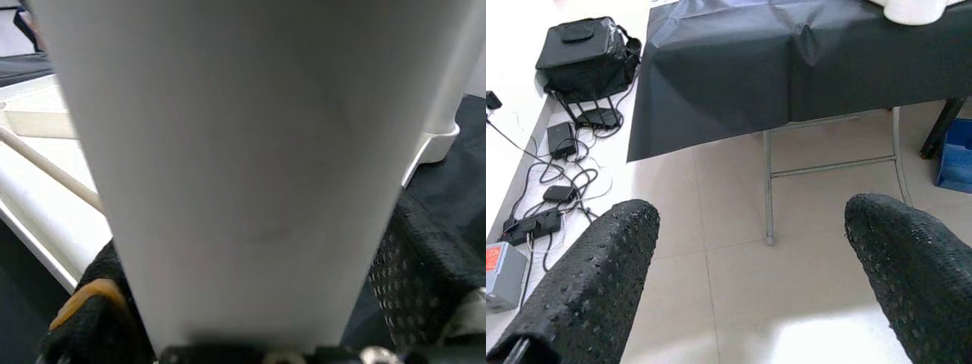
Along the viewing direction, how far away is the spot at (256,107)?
around 45 millimetres
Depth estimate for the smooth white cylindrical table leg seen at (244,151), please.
around 48 millimetres
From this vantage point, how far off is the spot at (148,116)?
around 47 millimetres
